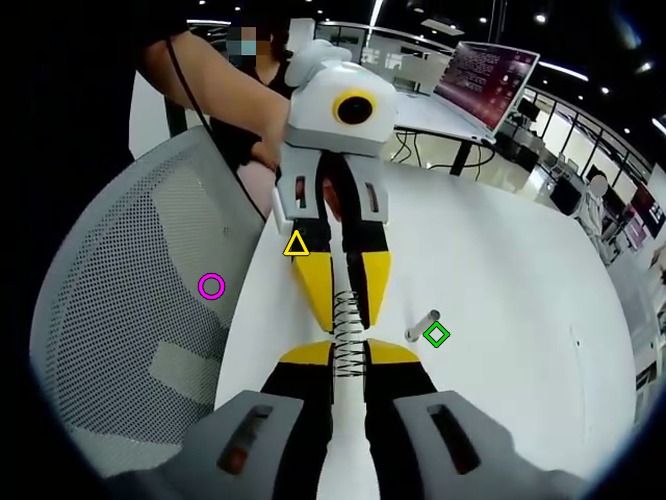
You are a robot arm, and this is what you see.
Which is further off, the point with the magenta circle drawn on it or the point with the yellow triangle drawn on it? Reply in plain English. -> That's the point with the magenta circle drawn on it.
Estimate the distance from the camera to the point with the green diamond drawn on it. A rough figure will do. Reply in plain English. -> About 23 centimeters from the camera.
